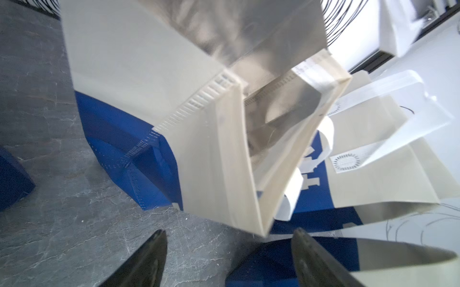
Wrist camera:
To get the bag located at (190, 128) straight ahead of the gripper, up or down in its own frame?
up

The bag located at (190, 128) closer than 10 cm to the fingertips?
yes

